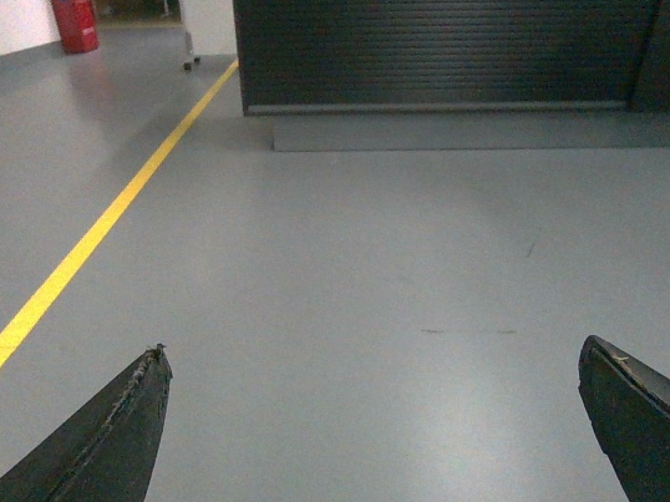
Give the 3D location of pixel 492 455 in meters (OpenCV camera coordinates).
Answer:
(0.234, 0.306, 0.748)

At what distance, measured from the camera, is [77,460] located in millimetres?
69

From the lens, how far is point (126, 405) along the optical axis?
80mm

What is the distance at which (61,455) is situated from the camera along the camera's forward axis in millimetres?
70

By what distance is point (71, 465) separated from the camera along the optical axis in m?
0.068

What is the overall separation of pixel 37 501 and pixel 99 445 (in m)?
0.011

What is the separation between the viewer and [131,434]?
0.081 metres

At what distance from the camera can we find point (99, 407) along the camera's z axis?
0.079m

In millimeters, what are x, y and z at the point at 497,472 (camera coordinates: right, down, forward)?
(234, 321, 722)

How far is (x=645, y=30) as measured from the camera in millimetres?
1647

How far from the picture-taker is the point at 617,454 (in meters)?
0.088

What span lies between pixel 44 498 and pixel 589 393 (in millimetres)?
92

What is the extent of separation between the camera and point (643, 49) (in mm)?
1674

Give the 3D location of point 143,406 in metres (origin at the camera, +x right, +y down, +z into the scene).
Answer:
(-0.033, 0.027, 0.086)

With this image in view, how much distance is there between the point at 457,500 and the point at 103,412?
722 mm
